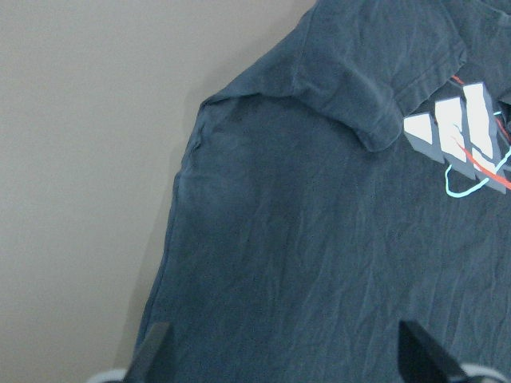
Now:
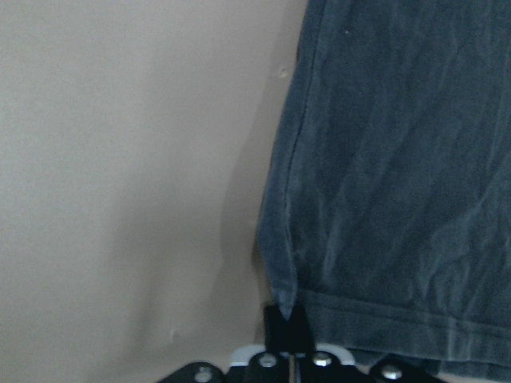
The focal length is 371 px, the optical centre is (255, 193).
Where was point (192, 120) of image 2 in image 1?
out of view
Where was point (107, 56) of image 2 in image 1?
out of view
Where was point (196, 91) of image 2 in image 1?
out of view
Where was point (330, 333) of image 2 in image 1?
out of view
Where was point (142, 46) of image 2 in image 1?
out of view
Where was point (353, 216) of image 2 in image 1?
out of view
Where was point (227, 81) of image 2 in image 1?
out of view
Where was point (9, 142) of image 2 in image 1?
out of view
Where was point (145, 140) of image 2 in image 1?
out of view
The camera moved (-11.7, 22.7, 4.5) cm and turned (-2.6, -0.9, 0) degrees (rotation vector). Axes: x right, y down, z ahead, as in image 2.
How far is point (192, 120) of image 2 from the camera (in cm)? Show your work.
Same point in image 1: out of view, so can't triangulate
Estimated depth ≈ 16.1 cm
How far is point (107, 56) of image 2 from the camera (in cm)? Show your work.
Same point in image 1: out of view, so can't triangulate
Estimated depth ≈ 14.8 cm
